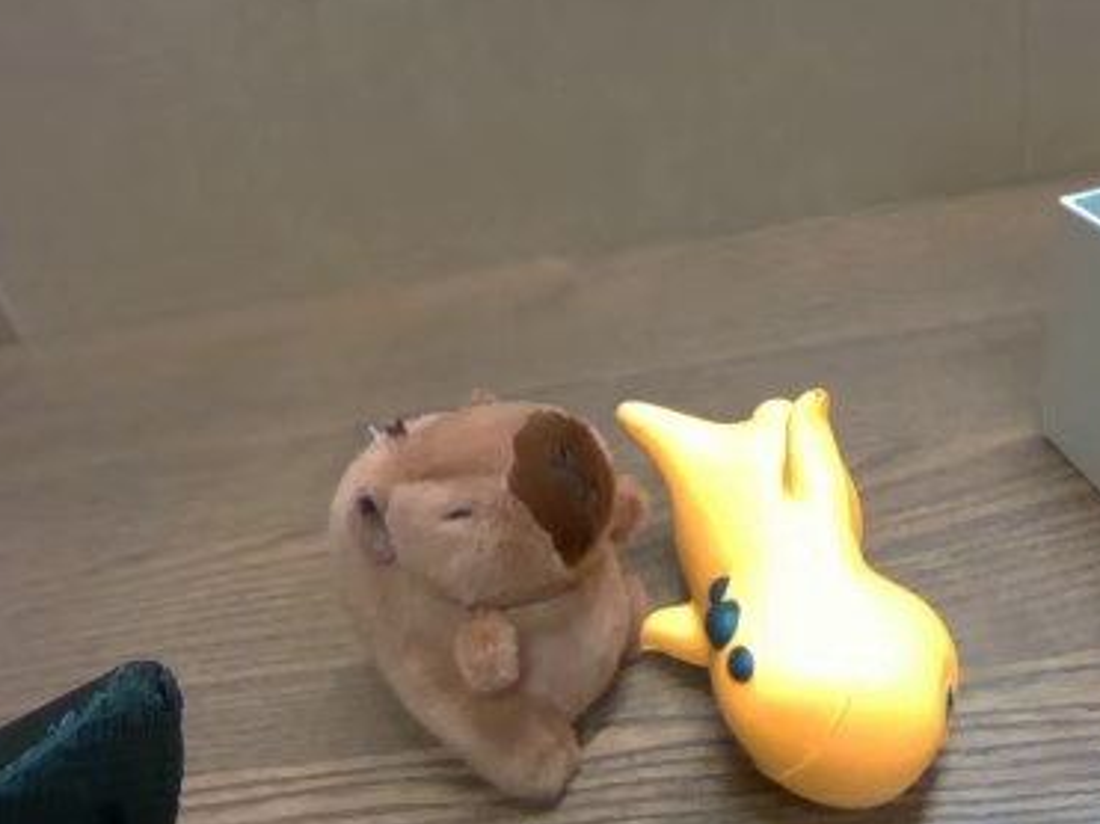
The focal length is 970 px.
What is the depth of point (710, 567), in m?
0.277
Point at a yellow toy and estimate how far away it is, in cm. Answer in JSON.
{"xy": [816, 638], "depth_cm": 23.8}
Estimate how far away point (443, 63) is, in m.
0.549
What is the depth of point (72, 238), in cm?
60.0
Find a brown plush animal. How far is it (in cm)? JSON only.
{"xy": [487, 514], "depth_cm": 24.5}
